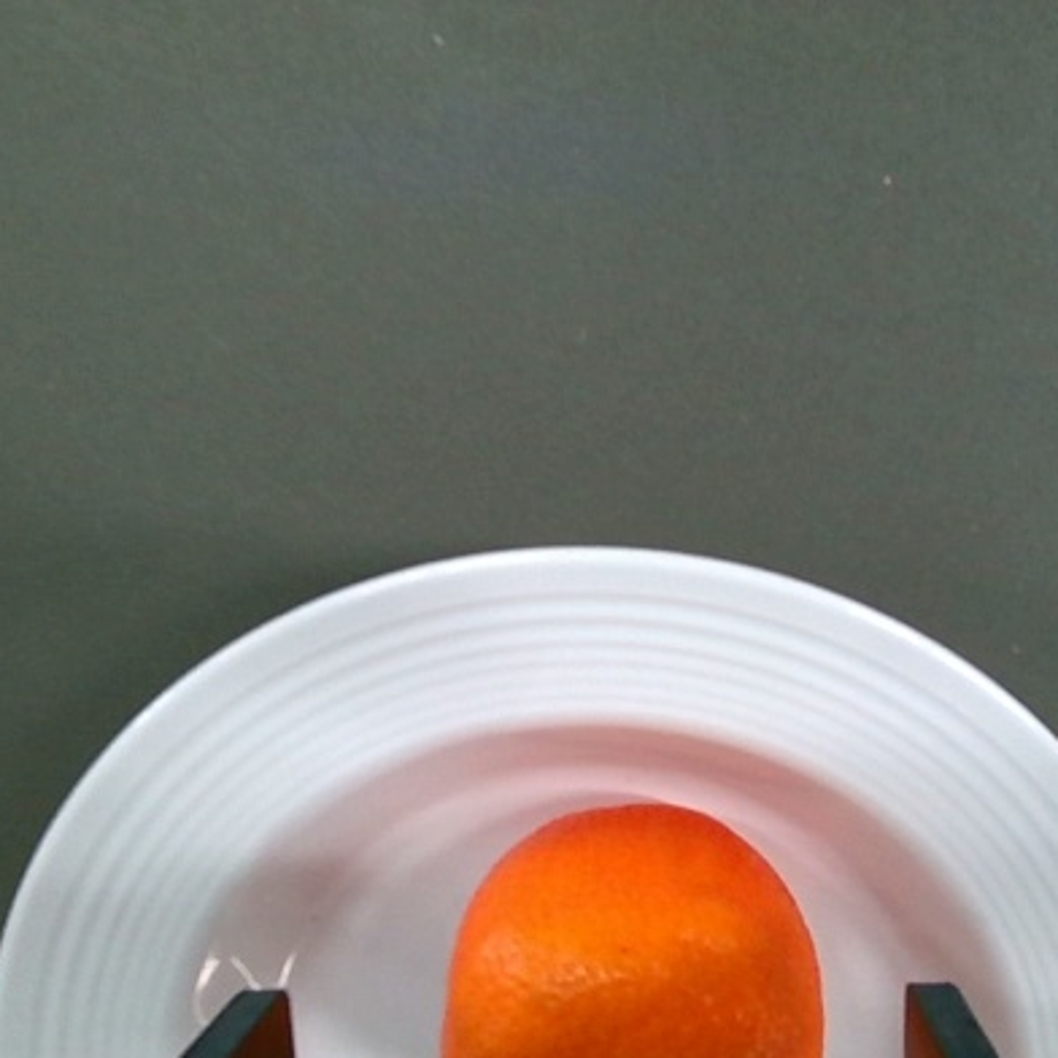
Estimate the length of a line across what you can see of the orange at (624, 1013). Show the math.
Physical size: about 5.8 cm
Edges: (446, 1013), (821, 1013)
Size in the image = 821 - 446 = 375 px
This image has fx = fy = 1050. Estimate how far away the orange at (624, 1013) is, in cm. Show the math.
Distance from the camera = focal length * physical size / size in the image = 1050 * 5.8 / 375 = 16.2 cm
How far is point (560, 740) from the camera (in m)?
0.185
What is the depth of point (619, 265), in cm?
18.7
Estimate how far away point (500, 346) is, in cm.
19.0
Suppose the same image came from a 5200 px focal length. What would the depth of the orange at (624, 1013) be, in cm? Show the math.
Distance from the camera = focal length * physical size / size in the image = 5200 * 5.8 / 375 = 80.4 cm
